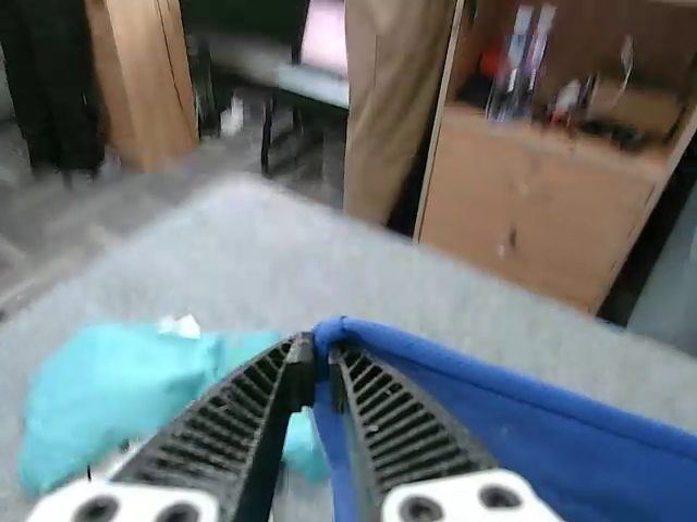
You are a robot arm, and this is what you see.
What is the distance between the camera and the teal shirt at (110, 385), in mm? 433 mm
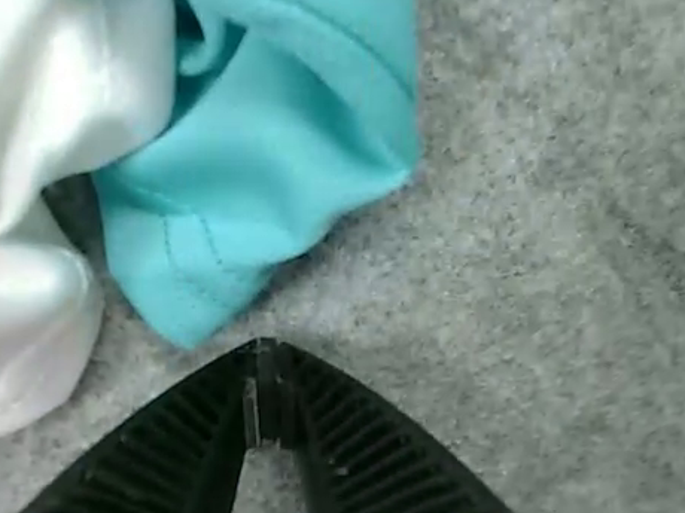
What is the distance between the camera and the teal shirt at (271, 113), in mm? 90 mm
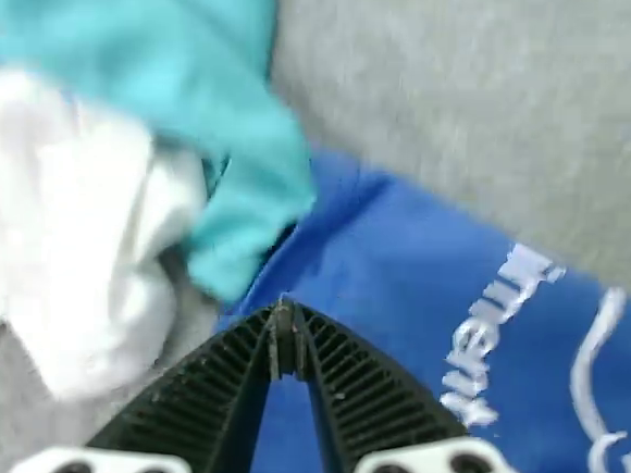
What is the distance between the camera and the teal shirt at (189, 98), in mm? 132 mm
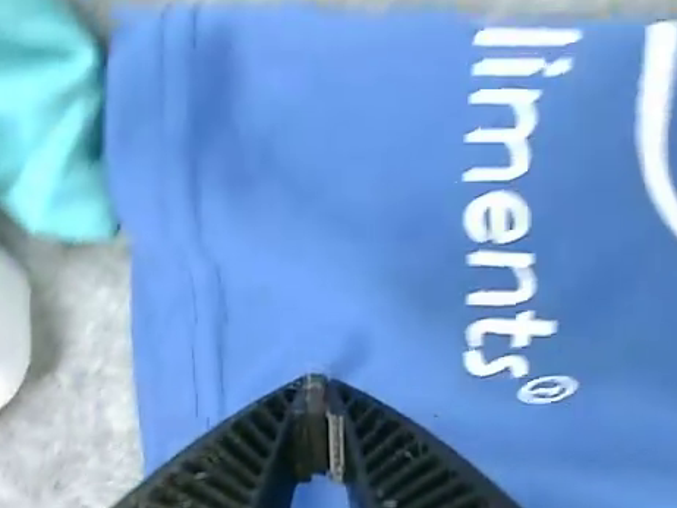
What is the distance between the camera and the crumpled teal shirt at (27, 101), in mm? 135 mm
